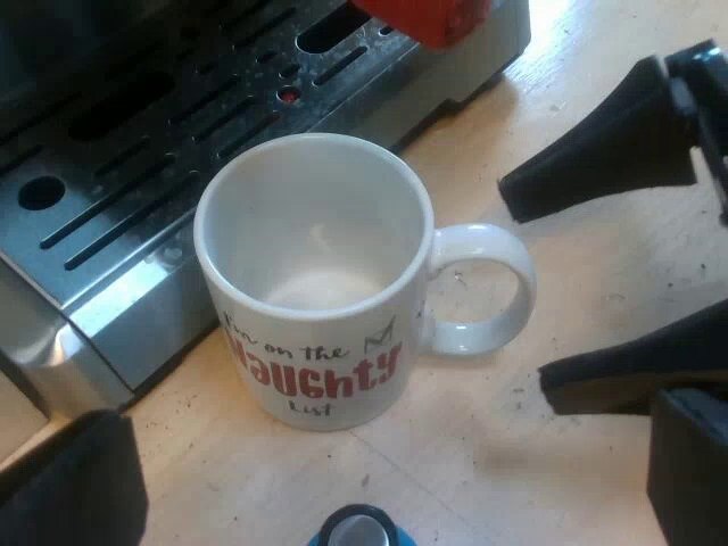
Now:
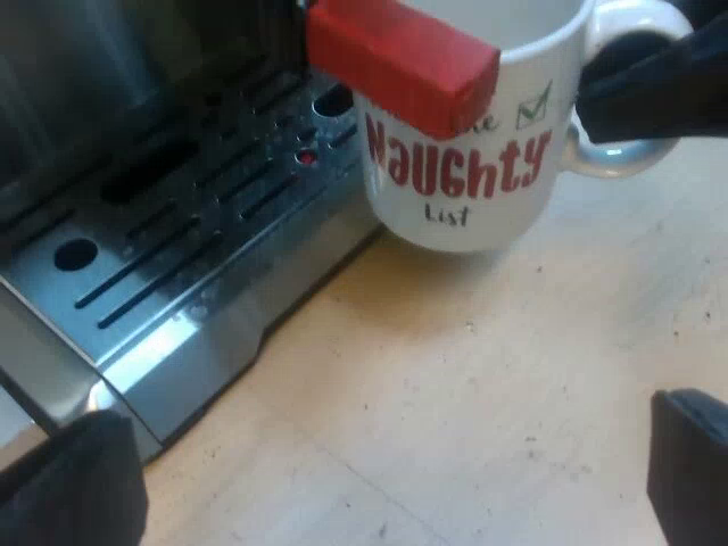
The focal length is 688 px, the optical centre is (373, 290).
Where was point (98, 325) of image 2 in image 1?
[65, 267]
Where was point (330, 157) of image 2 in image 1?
[314, 95]
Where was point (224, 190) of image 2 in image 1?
[200, 128]
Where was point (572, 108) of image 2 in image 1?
moved
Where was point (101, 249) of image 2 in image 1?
[69, 188]
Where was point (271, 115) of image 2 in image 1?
[251, 51]
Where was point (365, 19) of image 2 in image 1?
out of view
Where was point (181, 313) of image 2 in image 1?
[154, 255]
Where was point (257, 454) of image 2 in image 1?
[235, 404]
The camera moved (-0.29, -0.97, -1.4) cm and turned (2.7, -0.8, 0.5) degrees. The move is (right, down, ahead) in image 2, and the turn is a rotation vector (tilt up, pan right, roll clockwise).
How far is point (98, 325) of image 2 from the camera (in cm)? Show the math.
Same point in image 1: (65, 267)
Lens distortion: small
Without the rotation = (65, 267) rotated by (-2.7, 0.8, -0.5) degrees = (77, 302)
Parallax in y = 302 - 325 = -23 px
Pixels from centre = 302 - 290 = 12 px
Depth = (focal length * move down - pixels from centre * move ahead) / parallax = (688 * (-0.97) - 12 * (-1.4)) / (-23) = (-667.36 - (-16.8)) / (-23) = -650.56 / (-23) = 28.3 cm
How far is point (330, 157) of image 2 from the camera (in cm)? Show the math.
Same point in image 1: (314, 95)
Lens distortion: small
Without the rotation = (314, 95) rotated by (-2.7, 0.8, -0.5) degrees = (323, 130)
Parallax in y = 130 - 157 = -27 px
Pixels from centre = 130 - 290 = -160 px
Depth = (focal length * move down - pixels from centre * move ahead) / parallax = (688 * (-0.97) - (-160) * (-1.4)) / (-27) = (-667.36 - 224) / (-27) = -891.36 / (-27) = 33.0 cm
